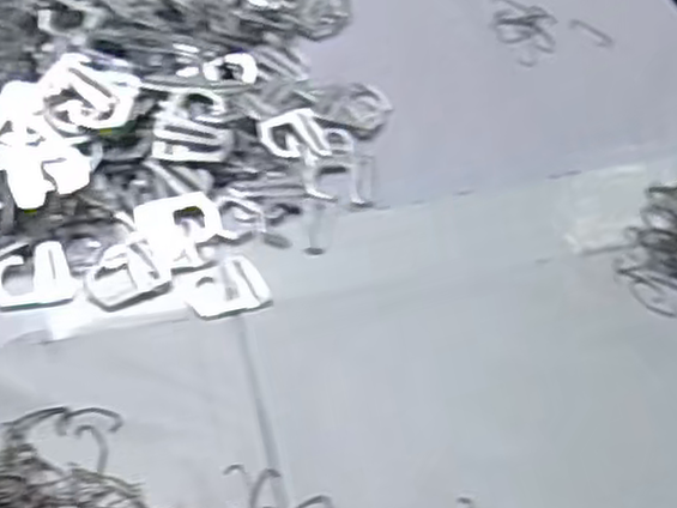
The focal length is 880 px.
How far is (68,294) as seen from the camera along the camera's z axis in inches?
23.42

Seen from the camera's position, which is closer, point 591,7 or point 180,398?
point 180,398

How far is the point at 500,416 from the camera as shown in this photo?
0.527 m

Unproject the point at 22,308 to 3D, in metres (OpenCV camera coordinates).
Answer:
(-0.210, 0.037, 0.587)

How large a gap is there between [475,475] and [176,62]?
0.401 m

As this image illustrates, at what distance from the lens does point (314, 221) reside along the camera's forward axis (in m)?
0.639

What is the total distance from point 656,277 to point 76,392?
391mm

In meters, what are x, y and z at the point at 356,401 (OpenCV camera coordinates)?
(0.011, 0.091, 0.537)

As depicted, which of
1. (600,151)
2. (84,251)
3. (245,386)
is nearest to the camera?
(245,386)

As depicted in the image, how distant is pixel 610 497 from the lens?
49.4 centimetres

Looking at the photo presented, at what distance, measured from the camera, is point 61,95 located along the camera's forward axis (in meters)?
0.662

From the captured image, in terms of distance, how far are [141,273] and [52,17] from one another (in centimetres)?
24.5

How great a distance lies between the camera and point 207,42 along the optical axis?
2.416 ft

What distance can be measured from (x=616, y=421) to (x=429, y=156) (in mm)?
255

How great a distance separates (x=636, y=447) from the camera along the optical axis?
0.511 m

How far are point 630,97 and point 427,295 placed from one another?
0.277 meters

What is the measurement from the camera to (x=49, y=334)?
1.868 ft

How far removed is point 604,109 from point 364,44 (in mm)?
211

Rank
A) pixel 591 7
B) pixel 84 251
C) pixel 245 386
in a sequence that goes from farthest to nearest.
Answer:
pixel 591 7 > pixel 84 251 > pixel 245 386

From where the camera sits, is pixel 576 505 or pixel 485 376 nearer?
pixel 576 505

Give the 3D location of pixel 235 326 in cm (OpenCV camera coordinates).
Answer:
(-6.7, 4.8, 57.8)

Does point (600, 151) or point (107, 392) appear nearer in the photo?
point (107, 392)

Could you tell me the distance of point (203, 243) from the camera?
62.4cm
